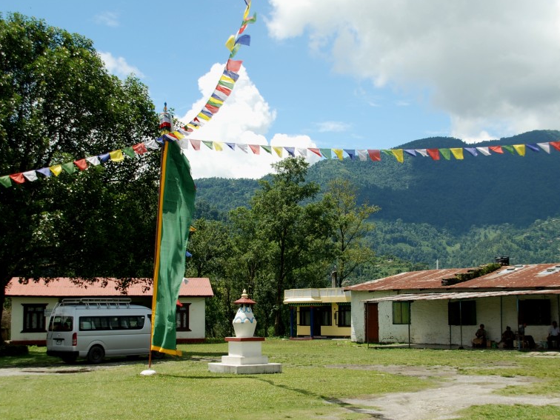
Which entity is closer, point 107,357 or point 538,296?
point 107,357

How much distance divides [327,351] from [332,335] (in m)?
19.4

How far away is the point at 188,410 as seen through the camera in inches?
433

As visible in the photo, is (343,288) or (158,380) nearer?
(158,380)

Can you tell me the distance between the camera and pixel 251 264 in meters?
58.9

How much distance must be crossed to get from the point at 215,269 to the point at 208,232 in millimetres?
4448

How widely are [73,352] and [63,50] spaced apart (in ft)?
35.0

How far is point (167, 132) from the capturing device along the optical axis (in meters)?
16.7

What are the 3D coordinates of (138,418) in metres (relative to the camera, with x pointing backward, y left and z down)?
(-10.12, 2.07, 3.07)

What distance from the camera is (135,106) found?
2700 centimetres

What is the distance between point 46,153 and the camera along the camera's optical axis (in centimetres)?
2516

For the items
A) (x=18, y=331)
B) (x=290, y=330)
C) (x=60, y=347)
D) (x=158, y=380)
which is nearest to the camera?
(x=158, y=380)

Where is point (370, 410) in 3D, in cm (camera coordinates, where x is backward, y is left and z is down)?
(-1079, -143, 319)

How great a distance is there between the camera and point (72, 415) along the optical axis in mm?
10539

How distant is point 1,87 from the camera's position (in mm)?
23717

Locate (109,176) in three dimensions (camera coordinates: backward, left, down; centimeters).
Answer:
(-2583, 635, -124)

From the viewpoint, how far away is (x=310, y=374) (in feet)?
55.4

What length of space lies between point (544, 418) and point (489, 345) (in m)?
20.6

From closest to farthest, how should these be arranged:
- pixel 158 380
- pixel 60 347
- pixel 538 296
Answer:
pixel 158 380
pixel 60 347
pixel 538 296

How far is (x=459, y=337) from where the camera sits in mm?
31934

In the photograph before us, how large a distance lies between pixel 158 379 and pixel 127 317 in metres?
7.69

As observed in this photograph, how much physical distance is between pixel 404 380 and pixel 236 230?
4549cm

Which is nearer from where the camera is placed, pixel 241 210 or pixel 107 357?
pixel 107 357
